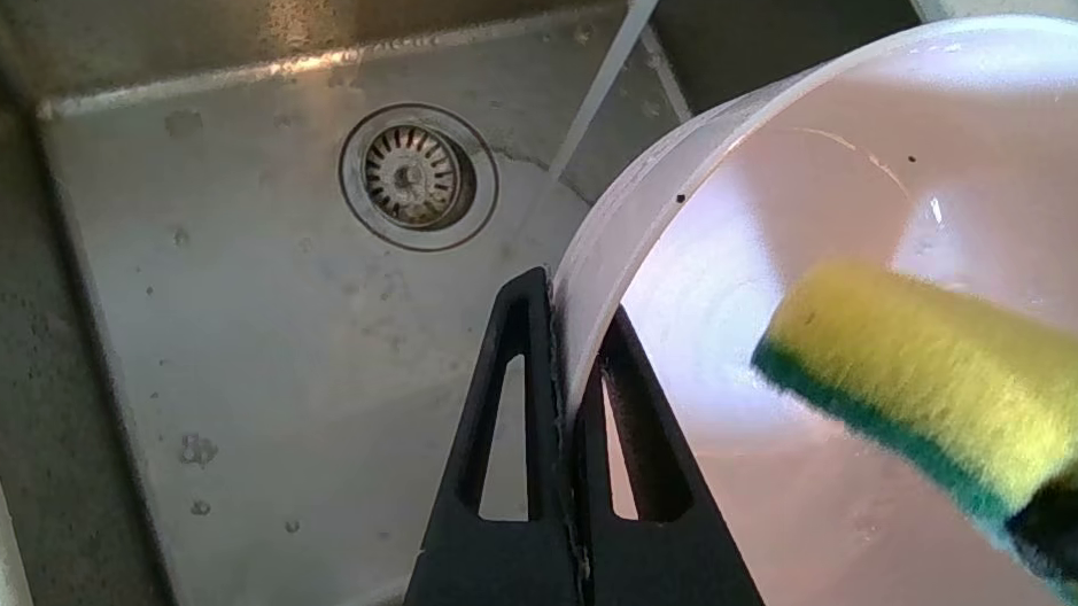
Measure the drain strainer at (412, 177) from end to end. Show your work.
True span ≈ 11.4 cm
Edges: (341, 177), (495, 177)
Apparent span = 495 - 341 = 154 px
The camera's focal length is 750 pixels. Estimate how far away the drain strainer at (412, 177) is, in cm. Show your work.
Depth = focal length * true span / apparent span = 750 * 11.4 / 154 = 55.5 cm
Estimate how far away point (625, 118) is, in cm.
60.9
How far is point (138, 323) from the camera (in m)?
0.460
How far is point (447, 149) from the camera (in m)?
0.556
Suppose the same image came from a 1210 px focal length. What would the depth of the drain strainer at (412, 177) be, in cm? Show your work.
Depth = focal length * true span / apparent span = 1210 * 11.4 / 154 = 89.6 cm
